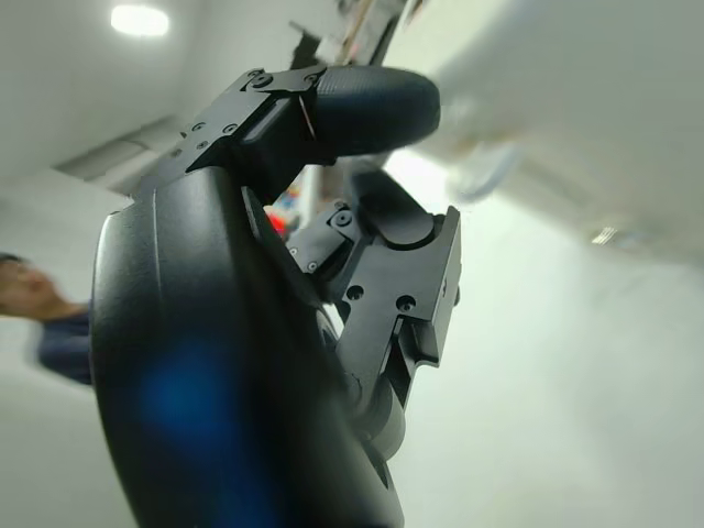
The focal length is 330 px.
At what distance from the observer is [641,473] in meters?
0.135

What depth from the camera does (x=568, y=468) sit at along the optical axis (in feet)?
0.533

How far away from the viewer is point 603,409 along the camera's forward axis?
0.156 meters

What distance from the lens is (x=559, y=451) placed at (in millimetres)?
169

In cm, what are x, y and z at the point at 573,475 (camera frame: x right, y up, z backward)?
(11.4, -10.9, -15.9)

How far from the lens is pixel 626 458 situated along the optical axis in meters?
0.142

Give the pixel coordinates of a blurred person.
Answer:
(40, 309)

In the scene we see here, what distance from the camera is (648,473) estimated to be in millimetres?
133

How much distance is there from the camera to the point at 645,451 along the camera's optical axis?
136 mm

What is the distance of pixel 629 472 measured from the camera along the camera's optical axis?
139mm

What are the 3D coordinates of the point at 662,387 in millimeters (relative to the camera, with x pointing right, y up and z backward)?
(137, -57, -137)
